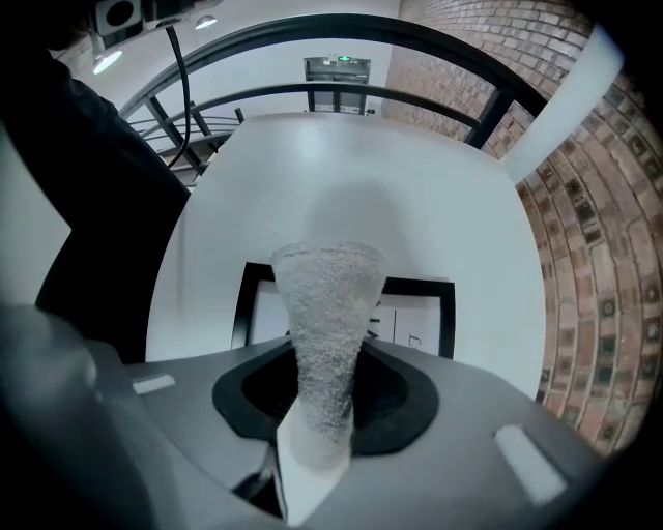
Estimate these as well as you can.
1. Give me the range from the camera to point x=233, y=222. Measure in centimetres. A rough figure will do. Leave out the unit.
16
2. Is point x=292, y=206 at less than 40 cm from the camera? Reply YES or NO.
YES
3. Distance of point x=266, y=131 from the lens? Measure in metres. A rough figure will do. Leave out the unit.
0.22
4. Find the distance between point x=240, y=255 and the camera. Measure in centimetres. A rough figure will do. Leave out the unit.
15
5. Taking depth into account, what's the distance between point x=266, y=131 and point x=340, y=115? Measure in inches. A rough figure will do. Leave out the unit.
6
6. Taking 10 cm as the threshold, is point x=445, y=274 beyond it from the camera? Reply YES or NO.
YES
